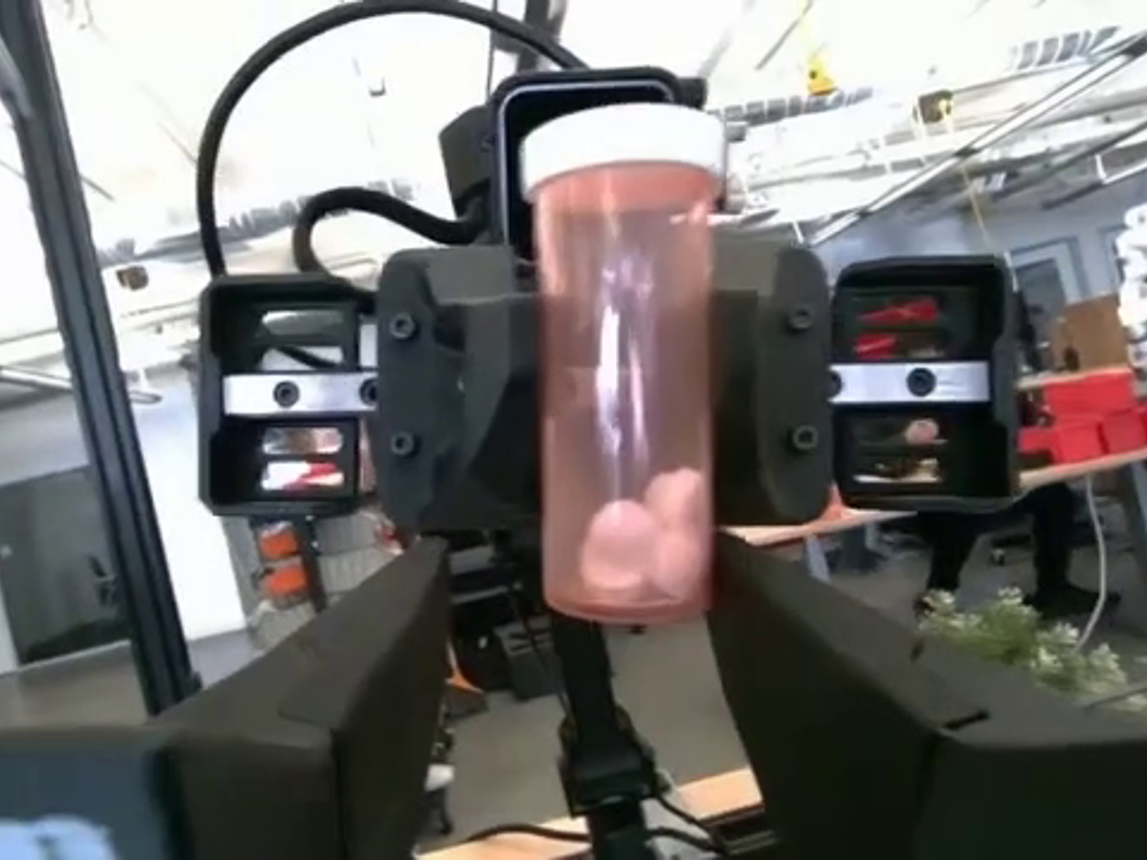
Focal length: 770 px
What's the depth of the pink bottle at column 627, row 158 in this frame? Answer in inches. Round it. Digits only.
4

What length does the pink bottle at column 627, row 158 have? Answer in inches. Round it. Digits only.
3

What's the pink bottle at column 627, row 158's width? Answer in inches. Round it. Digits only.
1

